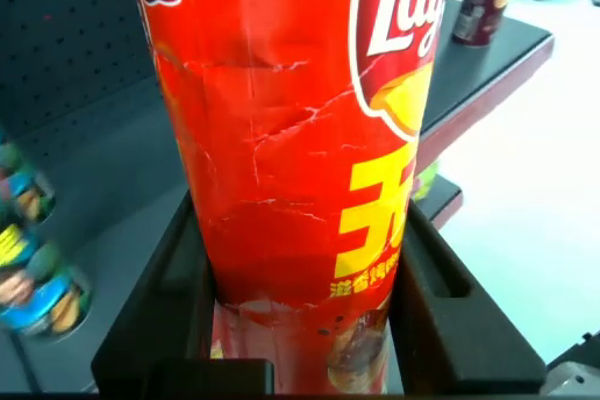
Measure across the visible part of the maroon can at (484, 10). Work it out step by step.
True span ≈ 6.1 cm
Edges: (463, 2), (501, 17)
Span in pixels = √((501 − 463)² + (17 − 2)²) = 41 px
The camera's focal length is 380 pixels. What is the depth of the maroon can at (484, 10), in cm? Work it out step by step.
Depth = focal length × true span ÷ span in pixels = 380 × 6.1 ÷ 41 = 56.5 cm
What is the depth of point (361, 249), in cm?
8.0
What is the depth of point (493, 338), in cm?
7.1
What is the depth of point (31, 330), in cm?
30.7
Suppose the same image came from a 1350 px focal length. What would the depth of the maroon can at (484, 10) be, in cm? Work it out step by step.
Depth = focal length × true span ÷ span in pixels = 1350 × 6.1 ÷ 41 = 200.9 cm
